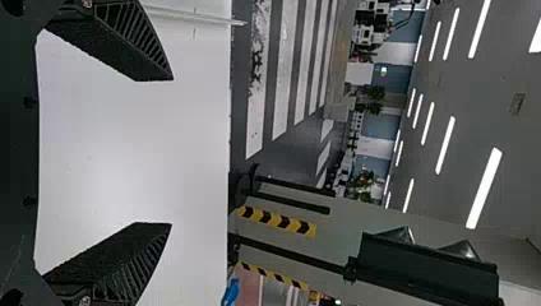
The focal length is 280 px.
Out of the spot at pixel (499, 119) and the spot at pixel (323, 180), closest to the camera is the spot at pixel (499, 119).
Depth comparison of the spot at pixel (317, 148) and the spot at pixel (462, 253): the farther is the spot at pixel (317, 148).
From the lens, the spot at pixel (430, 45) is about 9.9m away.
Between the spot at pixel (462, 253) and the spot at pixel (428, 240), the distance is 0.9m.
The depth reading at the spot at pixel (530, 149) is 2.8m.
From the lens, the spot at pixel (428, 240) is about 2.5m away.
